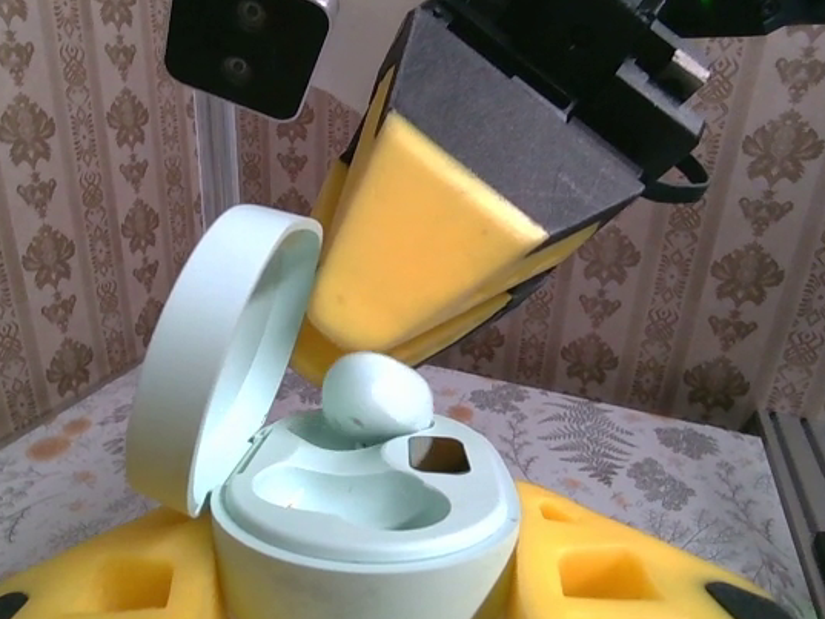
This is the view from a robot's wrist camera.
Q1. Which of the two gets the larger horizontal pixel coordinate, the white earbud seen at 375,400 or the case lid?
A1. the white earbud

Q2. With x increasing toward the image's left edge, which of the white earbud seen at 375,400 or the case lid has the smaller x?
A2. the white earbud

